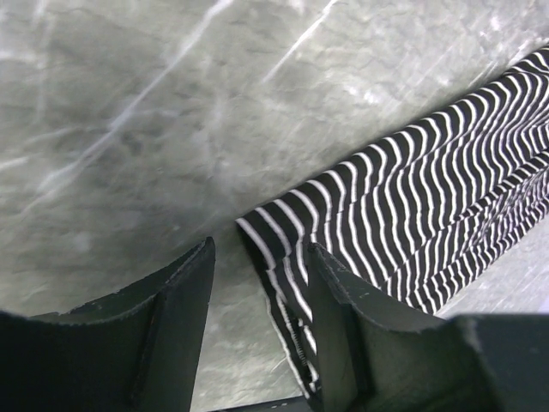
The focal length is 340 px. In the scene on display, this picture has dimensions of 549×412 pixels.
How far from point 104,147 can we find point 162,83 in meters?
0.03

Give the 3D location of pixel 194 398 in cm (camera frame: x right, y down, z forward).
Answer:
(-4.7, 11.2, 19.6)

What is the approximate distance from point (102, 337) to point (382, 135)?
6.50 inches

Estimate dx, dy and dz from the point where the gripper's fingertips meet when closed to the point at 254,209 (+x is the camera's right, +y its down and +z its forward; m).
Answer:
(-0.003, -0.017, 0.006)

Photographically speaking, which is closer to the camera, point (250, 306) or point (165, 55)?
point (165, 55)

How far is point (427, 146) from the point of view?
18.9 cm

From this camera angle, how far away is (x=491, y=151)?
0.23 m

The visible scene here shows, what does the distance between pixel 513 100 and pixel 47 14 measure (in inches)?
9.72

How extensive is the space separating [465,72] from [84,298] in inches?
9.03

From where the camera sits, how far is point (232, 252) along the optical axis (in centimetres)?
16.1

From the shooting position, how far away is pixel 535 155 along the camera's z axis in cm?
25.7

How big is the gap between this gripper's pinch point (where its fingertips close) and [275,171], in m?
0.04

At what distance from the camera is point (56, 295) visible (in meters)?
0.12

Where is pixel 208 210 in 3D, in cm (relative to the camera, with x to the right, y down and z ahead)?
(-2.8, 0.1, 14.4)

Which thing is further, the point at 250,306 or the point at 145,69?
the point at 250,306

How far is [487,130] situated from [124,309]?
23.3cm

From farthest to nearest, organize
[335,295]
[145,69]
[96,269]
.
[96,269] → [145,69] → [335,295]

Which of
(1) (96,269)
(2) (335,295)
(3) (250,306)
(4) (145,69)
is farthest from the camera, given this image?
(3) (250,306)

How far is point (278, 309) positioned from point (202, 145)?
108 millimetres

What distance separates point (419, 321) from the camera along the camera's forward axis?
7.1 cm

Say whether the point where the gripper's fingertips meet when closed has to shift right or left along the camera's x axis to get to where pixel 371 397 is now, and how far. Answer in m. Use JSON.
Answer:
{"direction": "right", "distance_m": 0.024}

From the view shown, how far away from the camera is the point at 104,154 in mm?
112

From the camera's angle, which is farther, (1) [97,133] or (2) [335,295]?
(1) [97,133]

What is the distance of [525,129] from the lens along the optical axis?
24.1 centimetres

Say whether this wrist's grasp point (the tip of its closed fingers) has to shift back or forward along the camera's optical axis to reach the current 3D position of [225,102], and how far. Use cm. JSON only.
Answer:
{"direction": "back", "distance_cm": 2.3}

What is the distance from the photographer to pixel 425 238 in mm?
230

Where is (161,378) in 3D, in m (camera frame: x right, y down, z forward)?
(-0.027, 0.042, 0.082)
